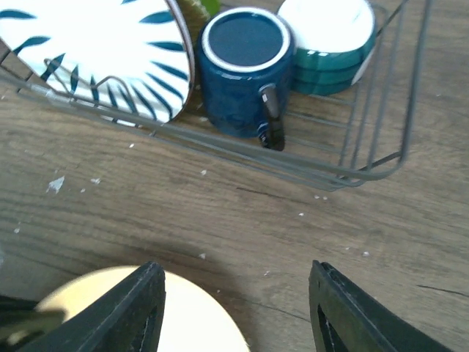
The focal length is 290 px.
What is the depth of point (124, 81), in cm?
27.7
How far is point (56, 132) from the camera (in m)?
0.33
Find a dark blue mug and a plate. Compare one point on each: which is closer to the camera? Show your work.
Dark blue mug: pixel (246, 44), depth ≈ 23.0 cm
Plate: pixel (75, 44), depth ≈ 25.9 cm
Comparison: 23.0 < 25.9
Closer: dark blue mug
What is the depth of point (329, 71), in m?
0.27
